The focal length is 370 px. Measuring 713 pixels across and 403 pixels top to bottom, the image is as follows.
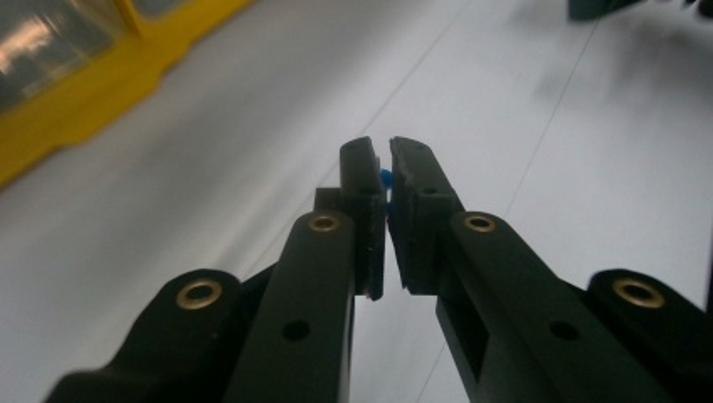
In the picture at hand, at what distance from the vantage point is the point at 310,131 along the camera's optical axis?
8.00 inches

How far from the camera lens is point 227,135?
195mm

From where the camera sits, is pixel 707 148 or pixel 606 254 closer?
pixel 606 254

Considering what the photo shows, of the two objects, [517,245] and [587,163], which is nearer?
[517,245]

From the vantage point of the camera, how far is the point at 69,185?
17.2 centimetres

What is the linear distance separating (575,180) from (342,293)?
0.670 feet

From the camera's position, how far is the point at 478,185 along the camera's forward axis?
7.97 inches

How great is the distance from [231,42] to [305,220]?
0.188 m

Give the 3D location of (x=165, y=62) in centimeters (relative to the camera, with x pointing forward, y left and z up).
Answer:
(19.7, 10.3, 7.5)

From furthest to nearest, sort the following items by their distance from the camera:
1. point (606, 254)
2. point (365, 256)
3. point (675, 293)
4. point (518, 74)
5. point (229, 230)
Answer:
point (518, 74), point (606, 254), point (229, 230), point (365, 256), point (675, 293)

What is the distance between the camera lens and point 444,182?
0.089 metres

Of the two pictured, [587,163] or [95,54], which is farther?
[587,163]

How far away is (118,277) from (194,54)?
0.135 m

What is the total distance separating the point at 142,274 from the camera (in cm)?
15.8

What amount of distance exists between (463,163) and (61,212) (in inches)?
7.99

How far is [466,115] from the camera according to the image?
22.5 cm

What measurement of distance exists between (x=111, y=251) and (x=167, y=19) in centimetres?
12.4

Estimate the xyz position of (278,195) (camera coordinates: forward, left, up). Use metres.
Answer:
(0.183, 0.038, 0.003)

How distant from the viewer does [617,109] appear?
0.803 feet

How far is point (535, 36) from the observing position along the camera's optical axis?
26.9cm

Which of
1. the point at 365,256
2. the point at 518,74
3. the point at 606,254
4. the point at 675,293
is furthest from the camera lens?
the point at 518,74

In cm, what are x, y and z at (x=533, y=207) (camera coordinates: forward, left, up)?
(20.1, -9.9, -0.4)

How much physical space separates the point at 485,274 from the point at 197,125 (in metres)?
0.178
